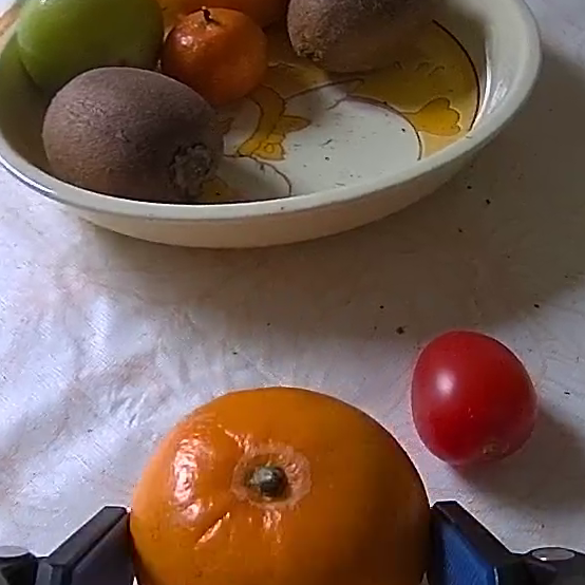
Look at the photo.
| viewer distance to the bowl at (325, 151) | 25.8 cm |
| breadth of the small red fruit at (472, 390) | 2.9 cm |
| nearer item, the small red fruit at (472, 390) vs the green apple at (85, 17) | The small red fruit |
